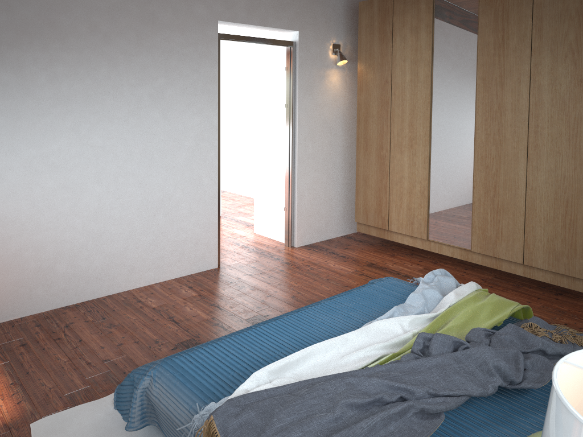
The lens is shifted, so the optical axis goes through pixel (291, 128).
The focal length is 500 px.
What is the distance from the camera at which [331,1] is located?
5.22 metres

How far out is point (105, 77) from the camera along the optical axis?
12.1 ft

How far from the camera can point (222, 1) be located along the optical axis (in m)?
4.34

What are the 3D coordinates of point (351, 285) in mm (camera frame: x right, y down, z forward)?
(489, 1279, 4047)

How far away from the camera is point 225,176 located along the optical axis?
26.7 ft

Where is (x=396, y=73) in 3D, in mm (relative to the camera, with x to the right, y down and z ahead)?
(1010, -532, 4776)

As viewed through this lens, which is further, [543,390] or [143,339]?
[143,339]

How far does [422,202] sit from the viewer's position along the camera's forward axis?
4606 millimetres

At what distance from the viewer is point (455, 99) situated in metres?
4.33

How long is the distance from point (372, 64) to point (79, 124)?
2.80 metres

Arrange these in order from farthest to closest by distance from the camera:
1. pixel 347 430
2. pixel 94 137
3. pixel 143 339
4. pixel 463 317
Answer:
pixel 94 137
pixel 143 339
pixel 463 317
pixel 347 430

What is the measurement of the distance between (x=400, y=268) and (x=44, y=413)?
9.85 feet

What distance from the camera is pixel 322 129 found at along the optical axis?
206 inches

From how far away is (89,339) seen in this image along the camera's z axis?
3096 millimetres

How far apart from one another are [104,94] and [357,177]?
267cm

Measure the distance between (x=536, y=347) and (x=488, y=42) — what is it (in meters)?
2.57

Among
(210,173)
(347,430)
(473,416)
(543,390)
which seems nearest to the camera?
(347,430)

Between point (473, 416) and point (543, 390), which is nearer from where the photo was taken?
point (473, 416)

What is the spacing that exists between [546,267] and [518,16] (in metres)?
1.94

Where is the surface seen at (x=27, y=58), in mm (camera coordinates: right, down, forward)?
(-1778, -469, 3346)

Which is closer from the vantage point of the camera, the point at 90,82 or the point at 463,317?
the point at 463,317

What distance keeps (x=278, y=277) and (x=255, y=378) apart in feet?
7.48

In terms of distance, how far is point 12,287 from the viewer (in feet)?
11.0
